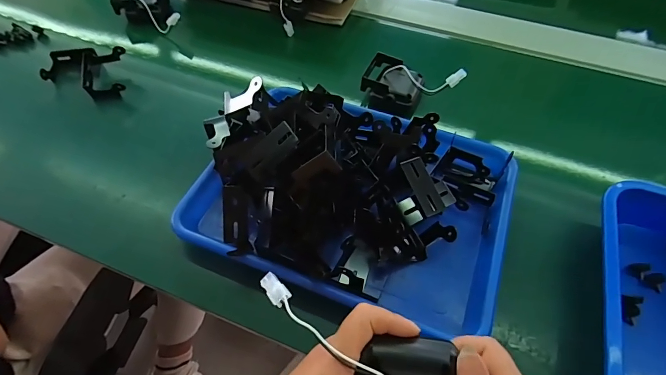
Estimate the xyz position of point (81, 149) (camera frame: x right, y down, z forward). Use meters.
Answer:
(-0.323, -0.049, 0.480)

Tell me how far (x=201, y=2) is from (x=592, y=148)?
1.258 metres

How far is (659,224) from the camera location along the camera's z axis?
0.414 meters

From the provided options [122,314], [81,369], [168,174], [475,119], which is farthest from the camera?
[475,119]

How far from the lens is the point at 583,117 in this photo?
4.095 feet

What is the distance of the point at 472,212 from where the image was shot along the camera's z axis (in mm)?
415

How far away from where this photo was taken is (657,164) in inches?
41.56

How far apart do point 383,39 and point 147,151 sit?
1188 millimetres

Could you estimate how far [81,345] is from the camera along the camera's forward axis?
1.703 ft

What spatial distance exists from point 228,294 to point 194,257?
0.189 feet

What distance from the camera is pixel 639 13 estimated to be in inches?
33.69

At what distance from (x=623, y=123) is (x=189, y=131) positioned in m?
1.256

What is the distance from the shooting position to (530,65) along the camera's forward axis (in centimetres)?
140.0

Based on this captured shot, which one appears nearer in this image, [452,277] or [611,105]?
[452,277]

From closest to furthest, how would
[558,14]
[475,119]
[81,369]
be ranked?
[81,369] → [558,14] → [475,119]

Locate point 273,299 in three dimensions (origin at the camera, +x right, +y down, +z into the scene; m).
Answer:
(-0.040, 0.075, 0.248)

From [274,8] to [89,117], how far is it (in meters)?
0.337

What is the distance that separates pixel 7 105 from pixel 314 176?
1.654 feet

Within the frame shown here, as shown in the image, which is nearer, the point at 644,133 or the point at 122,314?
the point at 122,314

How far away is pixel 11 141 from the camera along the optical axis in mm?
490

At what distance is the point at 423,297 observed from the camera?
36.7 cm

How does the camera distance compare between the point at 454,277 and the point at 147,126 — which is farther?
the point at 147,126

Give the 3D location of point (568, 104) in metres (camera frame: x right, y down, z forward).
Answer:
(0.818, -0.287, 1.283)
